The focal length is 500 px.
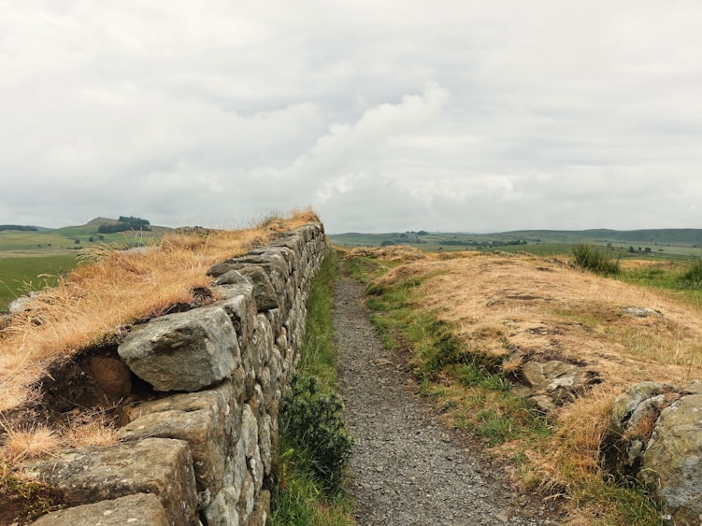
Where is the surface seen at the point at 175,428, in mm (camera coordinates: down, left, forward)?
(1080, 1148, 3186)

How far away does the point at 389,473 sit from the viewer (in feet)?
23.9

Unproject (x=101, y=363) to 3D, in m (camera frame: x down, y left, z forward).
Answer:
(0.84, 2.07, 4.00)

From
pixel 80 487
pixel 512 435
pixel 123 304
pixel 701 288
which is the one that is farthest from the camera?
pixel 701 288

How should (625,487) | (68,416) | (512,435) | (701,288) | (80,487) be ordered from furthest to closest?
(701,288) → (512,435) → (625,487) → (68,416) → (80,487)

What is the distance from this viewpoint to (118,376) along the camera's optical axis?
13.1ft

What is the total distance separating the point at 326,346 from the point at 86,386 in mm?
9026

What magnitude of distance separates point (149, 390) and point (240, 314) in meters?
1.32

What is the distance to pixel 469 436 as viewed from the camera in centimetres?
824

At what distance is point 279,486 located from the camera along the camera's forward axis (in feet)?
18.3

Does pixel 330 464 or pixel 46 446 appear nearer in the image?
pixel 46 446

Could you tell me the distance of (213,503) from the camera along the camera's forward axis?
10.9 ft

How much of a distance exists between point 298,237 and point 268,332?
8286 millimetres

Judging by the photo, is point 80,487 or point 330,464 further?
point 330,464

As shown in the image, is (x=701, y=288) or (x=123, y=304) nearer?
(x=123, y=304)

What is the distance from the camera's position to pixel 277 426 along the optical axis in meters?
6.52

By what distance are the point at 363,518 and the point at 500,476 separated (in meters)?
2.10

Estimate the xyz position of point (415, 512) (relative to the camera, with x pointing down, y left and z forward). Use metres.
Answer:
(3.15, -0.80, 6.38)

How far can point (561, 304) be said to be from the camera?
1362cm

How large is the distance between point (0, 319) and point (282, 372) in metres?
3.97

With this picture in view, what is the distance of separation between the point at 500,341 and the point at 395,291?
29.8ft

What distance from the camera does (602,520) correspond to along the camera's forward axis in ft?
18.8

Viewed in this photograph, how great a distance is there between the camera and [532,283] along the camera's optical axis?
16.8 metres
